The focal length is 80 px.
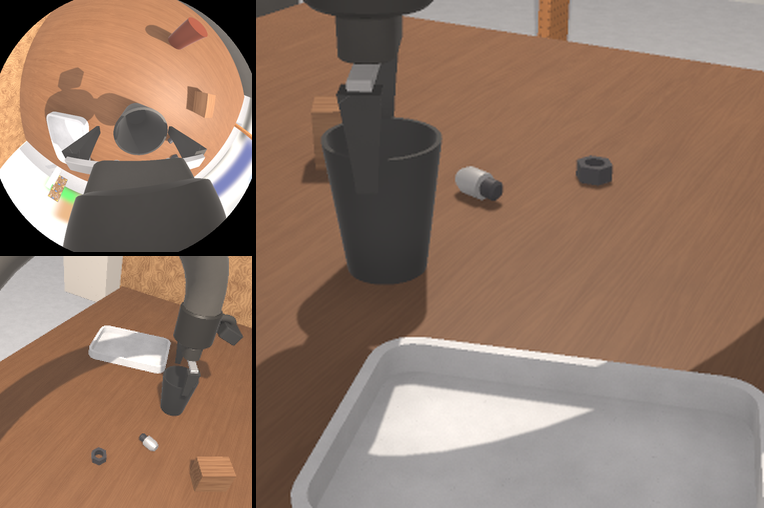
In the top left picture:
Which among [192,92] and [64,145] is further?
[64,145]

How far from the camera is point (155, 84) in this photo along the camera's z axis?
0.158 m

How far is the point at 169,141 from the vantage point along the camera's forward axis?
203 mm

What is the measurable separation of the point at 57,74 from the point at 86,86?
10.6 cm

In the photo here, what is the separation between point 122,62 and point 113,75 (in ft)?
0.114

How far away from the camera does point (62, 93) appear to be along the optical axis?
164 millimetres

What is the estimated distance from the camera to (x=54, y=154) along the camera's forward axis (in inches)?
10.61

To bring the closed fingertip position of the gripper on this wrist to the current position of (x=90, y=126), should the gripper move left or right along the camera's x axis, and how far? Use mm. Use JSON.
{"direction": "left", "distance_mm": 103}

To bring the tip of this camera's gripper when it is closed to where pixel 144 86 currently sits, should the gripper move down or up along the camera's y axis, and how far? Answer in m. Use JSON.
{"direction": "up", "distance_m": 0.088}

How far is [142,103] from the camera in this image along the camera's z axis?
17.8 cm

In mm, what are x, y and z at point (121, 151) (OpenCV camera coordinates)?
(-12, 75, 238)

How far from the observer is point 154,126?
14.1 cm

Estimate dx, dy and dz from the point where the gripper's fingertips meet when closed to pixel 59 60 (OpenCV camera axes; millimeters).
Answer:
(-185, -175, 7)

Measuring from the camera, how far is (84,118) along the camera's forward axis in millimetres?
194

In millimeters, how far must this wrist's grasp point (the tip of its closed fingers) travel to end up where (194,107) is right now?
183

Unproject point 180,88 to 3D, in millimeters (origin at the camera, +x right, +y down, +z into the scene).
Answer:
(128, -88, 158)

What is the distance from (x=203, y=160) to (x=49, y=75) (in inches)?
28.35

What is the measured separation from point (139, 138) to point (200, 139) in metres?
0.257

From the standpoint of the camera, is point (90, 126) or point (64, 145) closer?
point (90, 126)

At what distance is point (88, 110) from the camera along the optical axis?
0.186m

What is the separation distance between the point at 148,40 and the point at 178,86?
0.416 ft

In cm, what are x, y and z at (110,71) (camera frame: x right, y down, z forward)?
(-3.3, -11.3, 14.9)

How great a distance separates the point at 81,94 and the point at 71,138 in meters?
0.141

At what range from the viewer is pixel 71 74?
0.479 ft
